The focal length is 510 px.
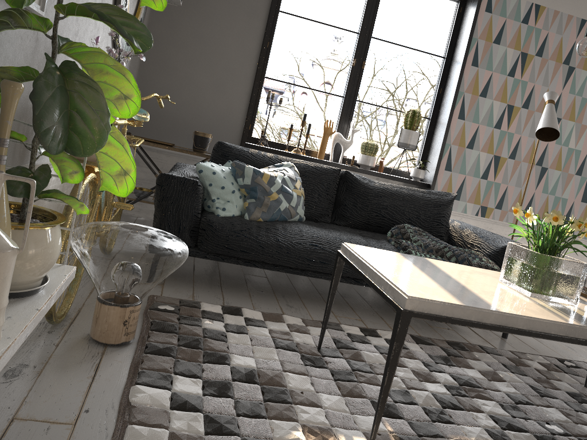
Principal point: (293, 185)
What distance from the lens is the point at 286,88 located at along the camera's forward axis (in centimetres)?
3523

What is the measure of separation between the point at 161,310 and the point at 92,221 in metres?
0.53

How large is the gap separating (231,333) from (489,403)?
1.11 m

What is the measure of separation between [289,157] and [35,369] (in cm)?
330

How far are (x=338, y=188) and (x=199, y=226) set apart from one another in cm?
112

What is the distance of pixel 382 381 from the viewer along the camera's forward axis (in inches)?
61.8

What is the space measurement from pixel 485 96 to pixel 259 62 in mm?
2112

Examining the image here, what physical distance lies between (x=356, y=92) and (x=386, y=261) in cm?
290

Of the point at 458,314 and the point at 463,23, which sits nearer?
the point at 458,314

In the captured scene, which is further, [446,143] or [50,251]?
[446,143]

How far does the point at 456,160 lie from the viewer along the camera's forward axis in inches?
186

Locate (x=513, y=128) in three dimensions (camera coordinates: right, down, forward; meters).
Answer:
(2.08, -0.54, 4.78)

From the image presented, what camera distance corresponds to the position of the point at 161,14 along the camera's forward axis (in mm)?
4079

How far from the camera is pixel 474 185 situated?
188 inches

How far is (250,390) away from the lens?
1752 millimetres

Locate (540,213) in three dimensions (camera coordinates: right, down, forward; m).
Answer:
(2.41, 0.27, 4.94)

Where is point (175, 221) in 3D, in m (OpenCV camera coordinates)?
(-0.62, 0.19, 2.66)

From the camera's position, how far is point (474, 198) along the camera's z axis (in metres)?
4.79

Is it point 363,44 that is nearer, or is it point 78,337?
point 78,337

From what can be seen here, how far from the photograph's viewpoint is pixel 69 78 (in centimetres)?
116

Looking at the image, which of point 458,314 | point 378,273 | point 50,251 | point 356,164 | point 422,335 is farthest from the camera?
point 356,164

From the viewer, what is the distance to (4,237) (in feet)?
2.84

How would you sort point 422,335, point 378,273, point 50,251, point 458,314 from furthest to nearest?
1. point 422,335
2. point 378,273
3. point 458,314
4. point 50,251
